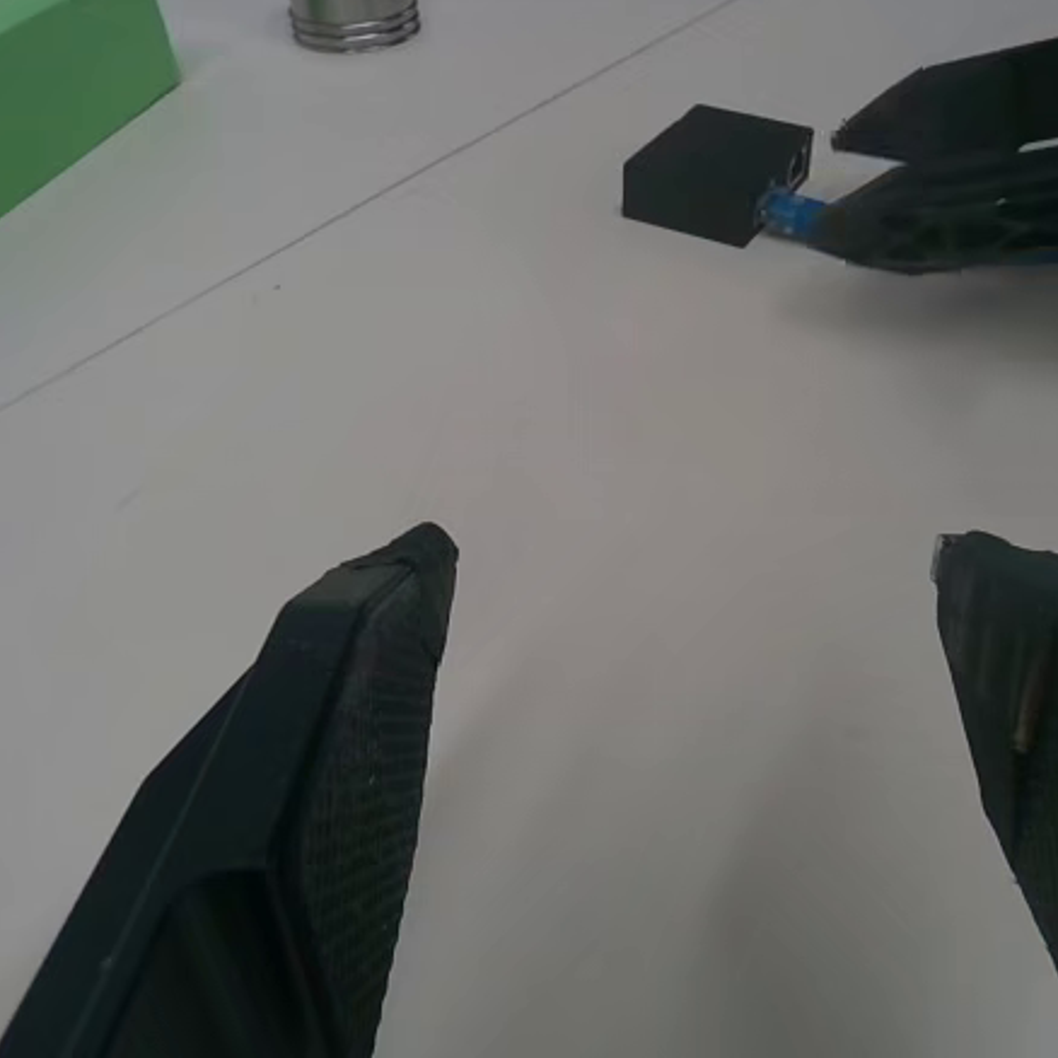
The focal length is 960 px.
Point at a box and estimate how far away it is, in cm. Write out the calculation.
Pixel: (716, 167)
Endpoints: (631, 157), (789, 190)
Span in the image = √((789 - 631)² + (190 - 157)²) = 161 px
Physical span ≈ 5.1 cm
Distance from the camera = focal length × physical span / span in the image = 960 × 5.1 / 161 = 30.4 cm
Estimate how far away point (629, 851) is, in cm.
15.4
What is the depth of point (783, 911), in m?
0.144
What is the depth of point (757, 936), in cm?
14.2
